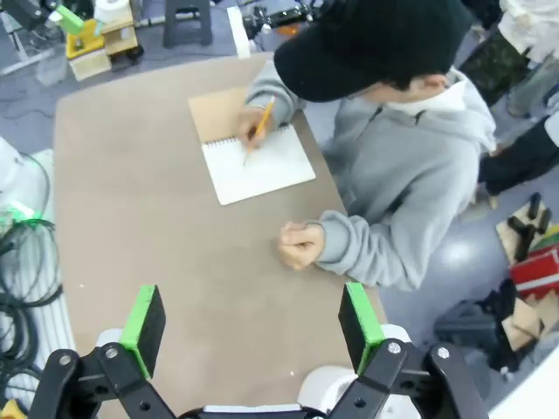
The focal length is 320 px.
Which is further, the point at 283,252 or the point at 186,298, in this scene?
the point at 186,298

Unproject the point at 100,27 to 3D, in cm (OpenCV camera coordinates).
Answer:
(-106.2, -111.9, 142.4)

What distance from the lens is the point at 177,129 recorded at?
65.6 cm

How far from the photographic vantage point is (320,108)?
182.8 cm

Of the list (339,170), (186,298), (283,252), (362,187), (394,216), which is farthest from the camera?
(339,170)

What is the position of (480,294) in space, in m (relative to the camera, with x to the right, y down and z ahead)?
(1.248, 0.484, 1.655)

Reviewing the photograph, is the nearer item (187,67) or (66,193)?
(66,193)

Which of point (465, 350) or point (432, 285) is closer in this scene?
point (465, 350)

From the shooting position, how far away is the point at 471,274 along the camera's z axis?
1687 mm

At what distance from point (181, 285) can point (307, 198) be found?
0.303m

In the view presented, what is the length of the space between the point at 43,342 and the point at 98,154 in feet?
1.561

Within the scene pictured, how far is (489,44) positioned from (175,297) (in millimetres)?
1830

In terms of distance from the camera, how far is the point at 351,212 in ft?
2.486

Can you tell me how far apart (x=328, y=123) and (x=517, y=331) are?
1.501 meters

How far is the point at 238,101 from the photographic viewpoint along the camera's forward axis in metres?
0.703

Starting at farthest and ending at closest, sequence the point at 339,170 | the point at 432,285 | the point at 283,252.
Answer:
1. the point at 432,285
2. the point at 339,170
3. the point at 283,252

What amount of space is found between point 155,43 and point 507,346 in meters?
2.612

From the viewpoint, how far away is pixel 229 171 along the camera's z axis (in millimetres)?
639

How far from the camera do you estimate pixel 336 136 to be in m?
0.769

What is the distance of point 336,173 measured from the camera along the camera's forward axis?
794 mm

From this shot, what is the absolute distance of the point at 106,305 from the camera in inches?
20.14

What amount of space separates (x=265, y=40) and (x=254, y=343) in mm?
2004

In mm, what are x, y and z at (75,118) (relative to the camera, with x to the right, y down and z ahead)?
(-487, -235, 623)
